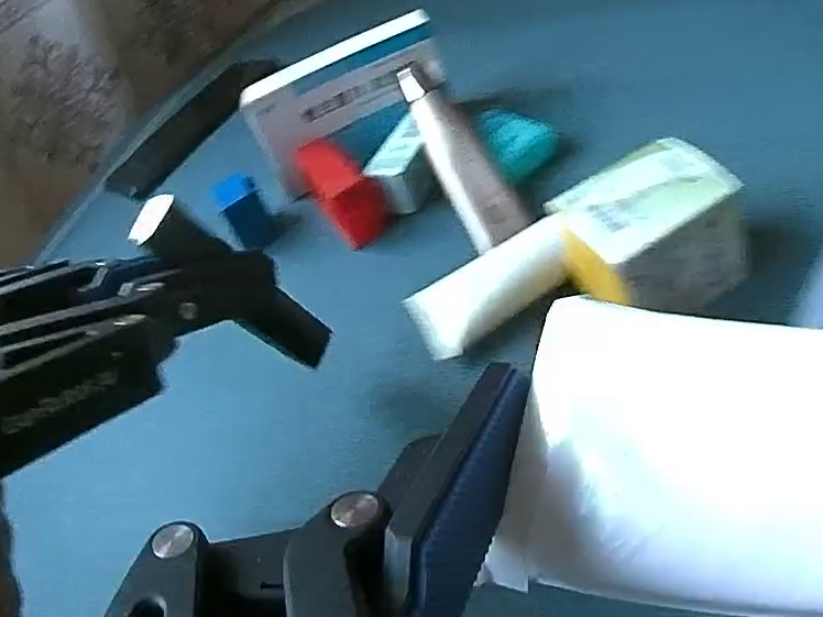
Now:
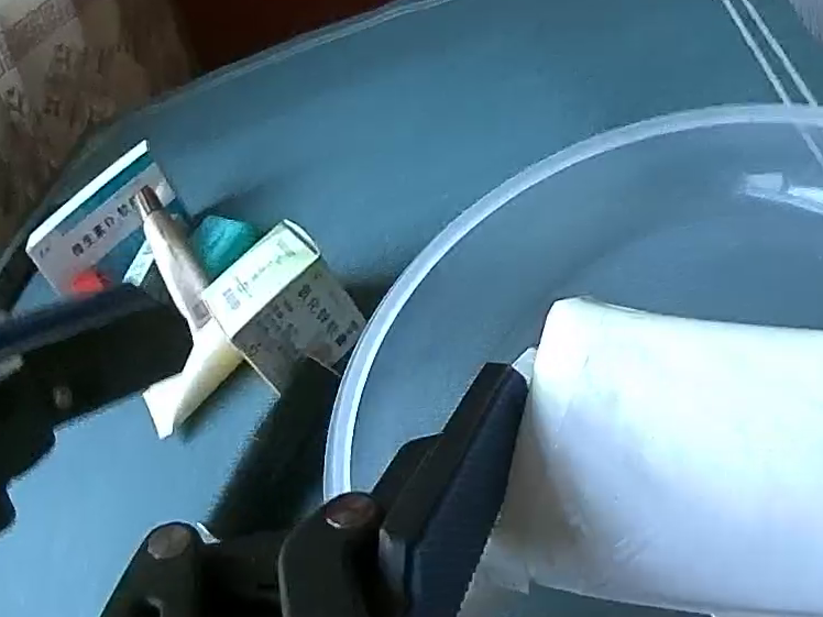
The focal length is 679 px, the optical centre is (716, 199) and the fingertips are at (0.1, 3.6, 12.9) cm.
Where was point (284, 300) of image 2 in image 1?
[687, 230]
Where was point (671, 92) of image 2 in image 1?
out of view
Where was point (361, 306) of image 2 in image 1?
[751, 252]
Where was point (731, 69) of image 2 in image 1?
out of view
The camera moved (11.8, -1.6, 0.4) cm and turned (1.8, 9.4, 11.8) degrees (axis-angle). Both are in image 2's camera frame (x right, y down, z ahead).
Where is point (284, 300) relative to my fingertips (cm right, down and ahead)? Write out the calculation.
Same point in image 1: (687, 230)
Lens distortion: too large to triangulate
Depth by eye ~ 21.4 cm
Right of the camera ~ -16.1 cm
Down from the camera ~ 3.8 cm
Offset = (right, down, depth) - fingertips = (-16.1, 3.8, 21.4) - (0.1, 3.6, 12.9) = (-16.2, 0.2, 8.5) cm
Is that point where the fingertips would close? no
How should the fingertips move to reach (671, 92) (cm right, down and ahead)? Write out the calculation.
Same point in image 1: out of view, so can't triangulate
Depth by eye ~ 35.9 cm
Right of the camera = (x - centre x) * depth / focal length = (671 - 716) * 35.9 / 679 = -2.4 cm
Down from the camera = (y - centre y) * depth / focal length = (92 - 199) * 35.9 / 679 = -5.7 cm
Offset = (right, down, depth) - fingertips = (-2.4, -5.7, 35.9) - (0.1, 3.6, 12.9) = (-2.5, -9.3, 23.0) cm
Is that point where the fingertips would close? no
